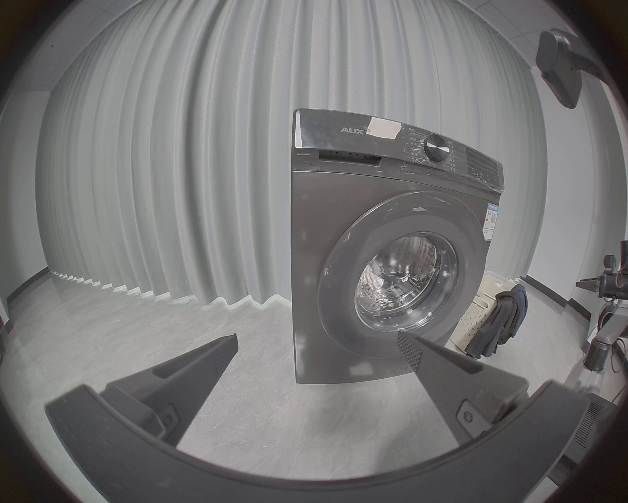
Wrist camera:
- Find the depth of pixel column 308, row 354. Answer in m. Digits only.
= 0.479
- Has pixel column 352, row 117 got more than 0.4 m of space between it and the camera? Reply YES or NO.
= NO
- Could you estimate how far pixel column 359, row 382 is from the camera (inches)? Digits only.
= 22.3
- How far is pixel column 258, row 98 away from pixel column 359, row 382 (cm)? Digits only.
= 134.6
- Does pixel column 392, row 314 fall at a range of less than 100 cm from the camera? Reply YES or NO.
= YES
